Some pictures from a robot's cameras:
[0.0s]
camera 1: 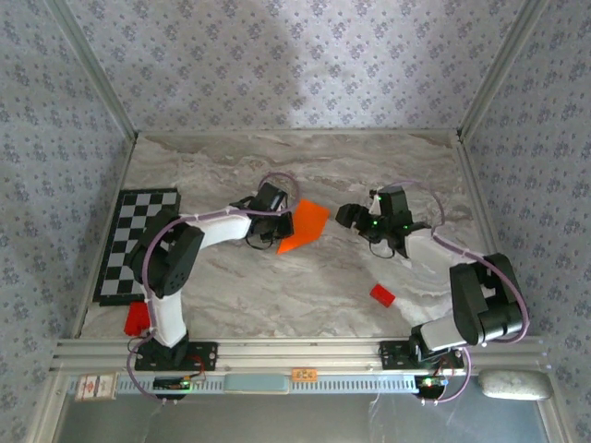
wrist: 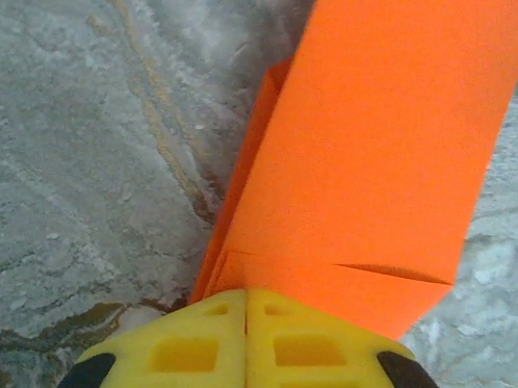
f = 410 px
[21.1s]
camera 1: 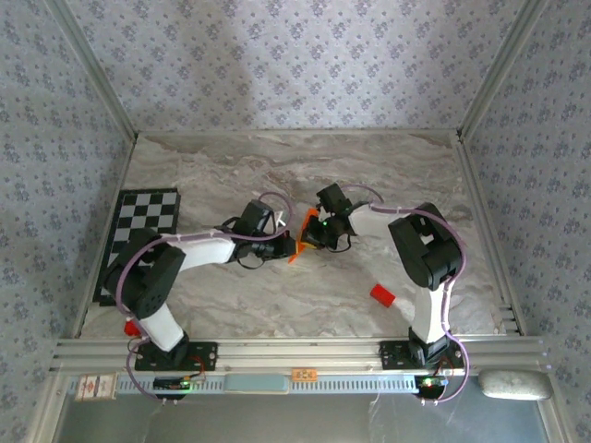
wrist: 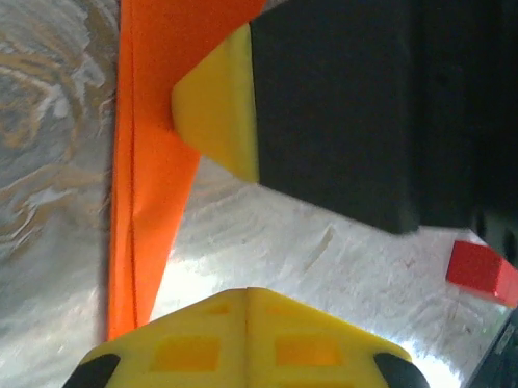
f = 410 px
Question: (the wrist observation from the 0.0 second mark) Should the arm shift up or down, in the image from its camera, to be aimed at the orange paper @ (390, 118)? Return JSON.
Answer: {"estimate": "up"}

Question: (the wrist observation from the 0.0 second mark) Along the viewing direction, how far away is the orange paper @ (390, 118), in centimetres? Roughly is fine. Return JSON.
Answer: {"estimate_cm": 11}

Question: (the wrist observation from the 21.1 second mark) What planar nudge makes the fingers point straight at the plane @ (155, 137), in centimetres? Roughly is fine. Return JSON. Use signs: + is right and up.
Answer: {"right_cm": -3, "up_cm": 3}

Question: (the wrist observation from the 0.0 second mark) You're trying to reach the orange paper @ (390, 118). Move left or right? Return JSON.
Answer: {"estimate": "right"}

